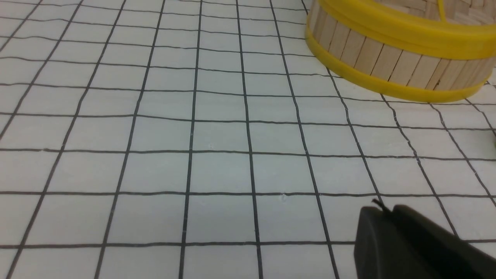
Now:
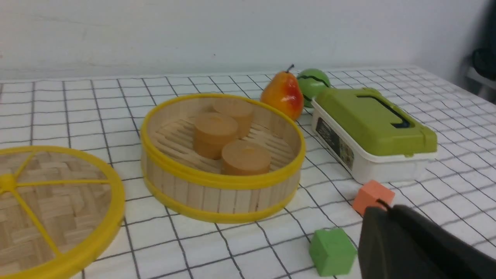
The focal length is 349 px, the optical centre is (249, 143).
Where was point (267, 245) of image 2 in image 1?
[442, 127]
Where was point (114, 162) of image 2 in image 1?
[277, 21]
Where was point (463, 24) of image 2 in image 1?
out of view
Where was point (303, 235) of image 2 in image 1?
[488, 128]
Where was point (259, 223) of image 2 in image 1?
[434, 105]
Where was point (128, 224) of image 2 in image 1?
[289, 74]
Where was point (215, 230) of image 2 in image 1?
[381, 100]
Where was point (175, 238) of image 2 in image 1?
[337, 96]
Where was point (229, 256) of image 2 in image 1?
[396, 126]
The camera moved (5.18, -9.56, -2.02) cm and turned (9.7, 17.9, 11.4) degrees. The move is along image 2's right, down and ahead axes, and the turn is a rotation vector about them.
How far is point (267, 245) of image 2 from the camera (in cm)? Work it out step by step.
Same point in image 1: (442, 127)
Lens distortion: small
Without the rotation = (442, 127) rotated by (-9.7, -17.9, -11.4) degrees = (317, 161)
Shift in y = 161 - 245 = -84 px
Pixels from centre = 161 - 143 = 18 px
Depth = (focal length · move down - pixels from centre · move ahead) / shift = (349 · (-9.56) - 18 · (-2.02)) / (-84) = (-3336.44 - (-36.36)) / (-84) = -3300.08 / (-84) = 39.3 cm
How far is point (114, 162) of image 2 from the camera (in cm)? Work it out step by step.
Same point in image 1: (277, 21)
Lens distortion: small
Without the rotation = (277, 21) rotated by (-9.7, -17.9, -11.4) degrees = (149, 89)
Shift in y = 89 - 162 = -73 px
Pixels from centre = 89 - 143 = -54 px
Depth = (focal length · move down - pixels from centre · move ahead) / shift = (349 · (-9.56) - (-54) · (-2.02)) / (-73) = (-3336.44 - 109.08) / (-73) = -3445.52 / (-73) = 47.2 cm
